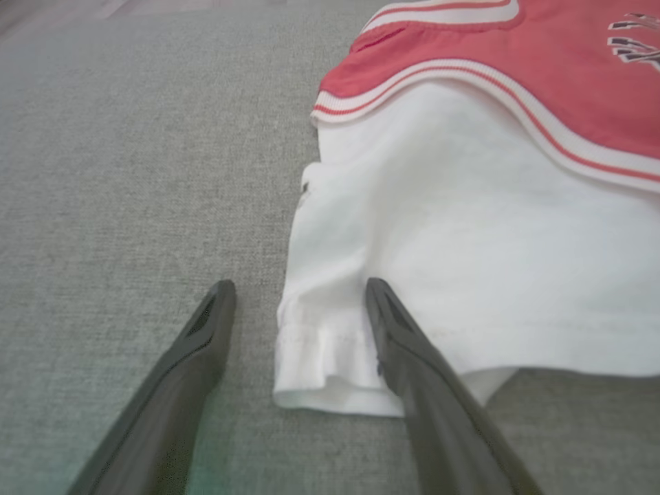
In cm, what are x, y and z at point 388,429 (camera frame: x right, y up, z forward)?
(1.4, -4.3, 7.9)

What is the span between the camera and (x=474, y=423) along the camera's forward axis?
2.43 inches

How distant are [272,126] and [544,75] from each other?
118 millimetres

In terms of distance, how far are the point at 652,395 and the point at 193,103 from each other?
196 mm

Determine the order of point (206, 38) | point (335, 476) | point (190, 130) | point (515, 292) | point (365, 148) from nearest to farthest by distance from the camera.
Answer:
point (335, 476), point (515, 292), point (365, 148), point (190, 130), point (206, 38)

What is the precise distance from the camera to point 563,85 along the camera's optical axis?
14.7cm

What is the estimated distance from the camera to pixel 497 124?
119 millimetres

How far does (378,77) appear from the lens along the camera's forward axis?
146 millimetres

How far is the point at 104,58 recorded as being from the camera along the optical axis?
19.8 centimetres

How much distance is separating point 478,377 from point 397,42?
0.15 meters

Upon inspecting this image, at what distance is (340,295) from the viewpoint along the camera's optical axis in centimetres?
9.8

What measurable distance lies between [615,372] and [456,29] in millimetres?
165

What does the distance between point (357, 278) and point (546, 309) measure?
49 millimetres

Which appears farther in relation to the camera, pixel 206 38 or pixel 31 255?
pixel 206 38

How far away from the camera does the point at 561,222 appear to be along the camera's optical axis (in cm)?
10.6

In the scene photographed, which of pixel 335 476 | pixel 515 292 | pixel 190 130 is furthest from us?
pixel 190 130

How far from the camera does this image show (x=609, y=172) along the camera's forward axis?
0.373 feet

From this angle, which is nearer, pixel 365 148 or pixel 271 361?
pixel 271 361

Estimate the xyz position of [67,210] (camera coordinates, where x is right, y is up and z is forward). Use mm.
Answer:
(-99, 14, 117)

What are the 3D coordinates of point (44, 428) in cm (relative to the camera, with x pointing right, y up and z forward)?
(-7.5, -4.8, 7.8)

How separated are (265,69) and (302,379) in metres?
0.16

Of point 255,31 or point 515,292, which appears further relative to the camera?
point 255,31

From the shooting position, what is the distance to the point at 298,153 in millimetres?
135
